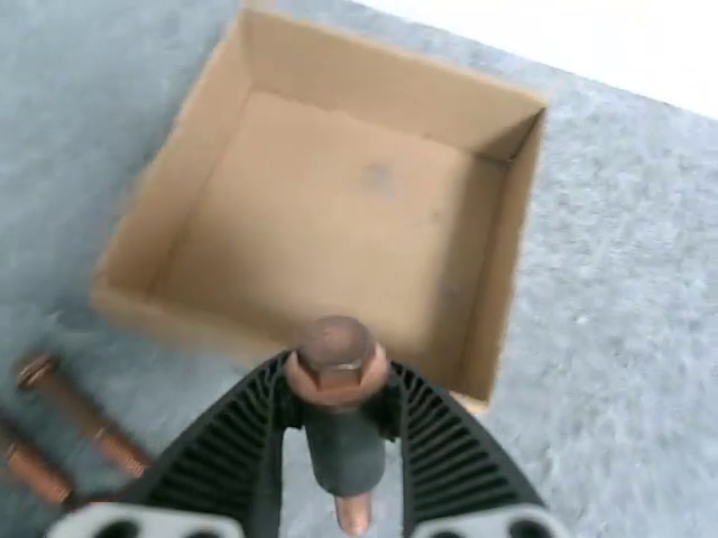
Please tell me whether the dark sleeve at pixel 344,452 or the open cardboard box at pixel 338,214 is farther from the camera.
open cardboard box
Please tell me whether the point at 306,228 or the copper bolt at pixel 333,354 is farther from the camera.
point at 306,228
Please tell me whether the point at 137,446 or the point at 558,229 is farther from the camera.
point at 558,229
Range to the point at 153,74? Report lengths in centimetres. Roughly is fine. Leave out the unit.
29
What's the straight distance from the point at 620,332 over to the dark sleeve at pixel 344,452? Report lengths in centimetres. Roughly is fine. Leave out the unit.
20
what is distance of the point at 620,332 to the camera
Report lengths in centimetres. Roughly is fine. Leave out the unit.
26
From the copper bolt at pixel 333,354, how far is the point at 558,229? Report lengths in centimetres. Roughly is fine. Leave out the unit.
22
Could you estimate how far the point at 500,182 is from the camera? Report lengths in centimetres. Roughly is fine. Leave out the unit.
28
